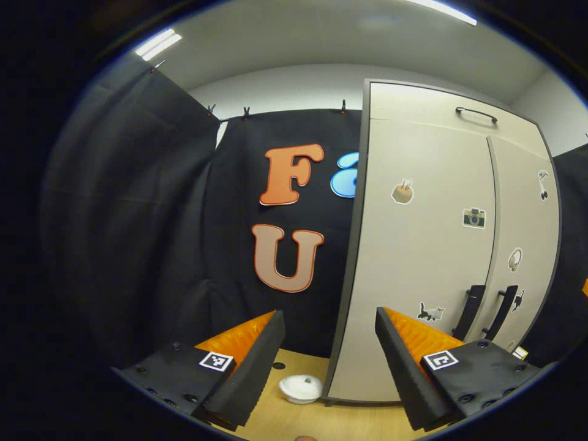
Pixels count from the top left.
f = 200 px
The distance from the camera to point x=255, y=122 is 980 millimetres.
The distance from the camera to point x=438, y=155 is 292 millimetres.
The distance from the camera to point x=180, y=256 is 805 millimetres.
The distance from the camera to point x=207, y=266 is 921 millimetres.
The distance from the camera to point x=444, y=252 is 280 millimetres.
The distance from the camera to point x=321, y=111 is 879 millimetres.
